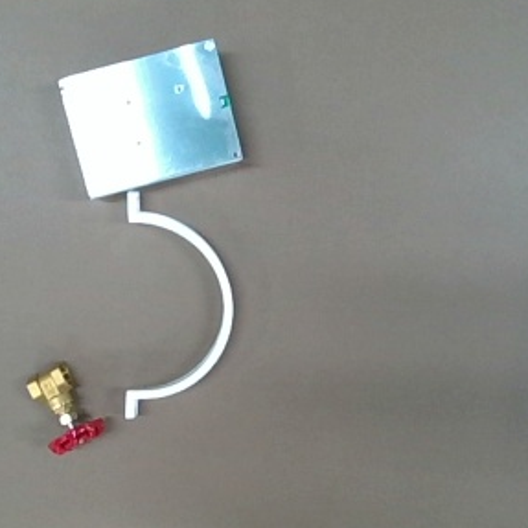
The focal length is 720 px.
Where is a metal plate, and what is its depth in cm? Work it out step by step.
Position in the image: (151, 120)
Edges: (75, 139), (229, 99)
Span in the image = sqrt((229 - 75)**2 + (139 - 99)**2) = 159 px
Real span ~ 12.9 cm
Depth = focal length * real span / span in the image = 720 * 12.9 / 159 = 58.4 cm
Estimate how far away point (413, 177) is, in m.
0.62
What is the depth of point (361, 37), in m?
0.60
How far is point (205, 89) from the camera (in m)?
0.57
